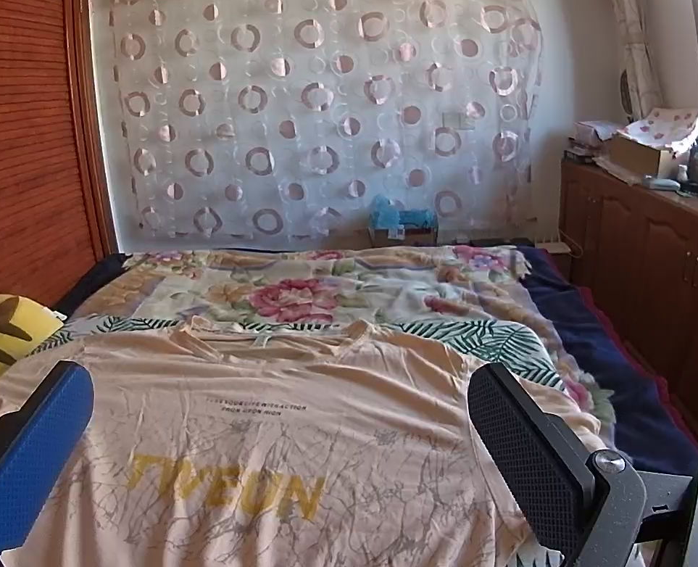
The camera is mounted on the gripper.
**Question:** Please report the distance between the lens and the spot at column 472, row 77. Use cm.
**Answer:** 191

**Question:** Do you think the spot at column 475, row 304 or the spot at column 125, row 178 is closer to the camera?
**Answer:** spot at column 475, row 304

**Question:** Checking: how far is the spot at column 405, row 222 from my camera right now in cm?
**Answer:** 207

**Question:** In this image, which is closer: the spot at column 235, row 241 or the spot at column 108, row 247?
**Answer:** spot at column 108, row 247

